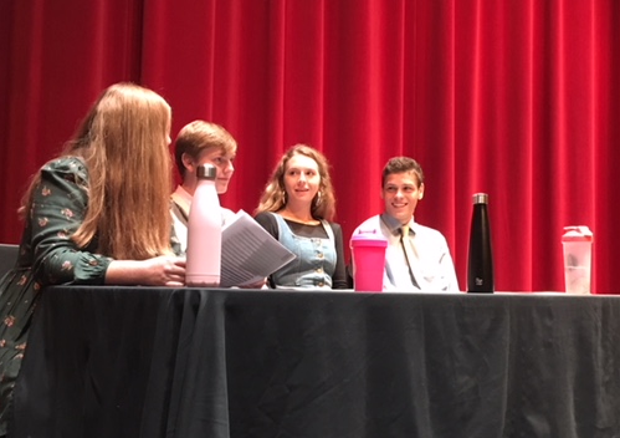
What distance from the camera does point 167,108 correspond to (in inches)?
66.3

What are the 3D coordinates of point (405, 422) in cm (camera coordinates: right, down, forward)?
(15, 31, 115)

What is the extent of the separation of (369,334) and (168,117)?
77 cm

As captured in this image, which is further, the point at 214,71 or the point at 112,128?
the point at 214,71

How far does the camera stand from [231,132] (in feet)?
12.0

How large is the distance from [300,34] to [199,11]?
1.76 ft

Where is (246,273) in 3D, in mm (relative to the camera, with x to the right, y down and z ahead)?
(-115, 98, 1385)

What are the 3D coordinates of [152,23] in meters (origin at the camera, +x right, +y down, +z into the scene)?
(-0.72, -0.89, 3.48)

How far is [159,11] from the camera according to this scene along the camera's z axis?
3.50m

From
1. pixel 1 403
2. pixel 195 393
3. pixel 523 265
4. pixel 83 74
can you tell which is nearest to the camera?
pixel 195 393

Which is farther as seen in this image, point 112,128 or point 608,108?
point 608,108

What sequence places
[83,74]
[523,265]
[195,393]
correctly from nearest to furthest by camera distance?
[195,393], [83,74], [523,265]

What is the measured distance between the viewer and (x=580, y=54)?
4.28 m

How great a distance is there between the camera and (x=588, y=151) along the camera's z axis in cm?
420

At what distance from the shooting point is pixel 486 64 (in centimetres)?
423

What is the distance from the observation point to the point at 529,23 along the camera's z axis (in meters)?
4.20

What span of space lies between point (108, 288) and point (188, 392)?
300 mm

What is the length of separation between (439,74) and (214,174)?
2993mm

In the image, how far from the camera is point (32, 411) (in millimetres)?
1313

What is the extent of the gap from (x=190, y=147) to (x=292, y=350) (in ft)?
5.10

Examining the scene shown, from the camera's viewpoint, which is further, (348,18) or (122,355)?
(348,18)

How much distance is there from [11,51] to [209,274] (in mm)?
2589

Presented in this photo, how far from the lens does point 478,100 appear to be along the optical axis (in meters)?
4.16
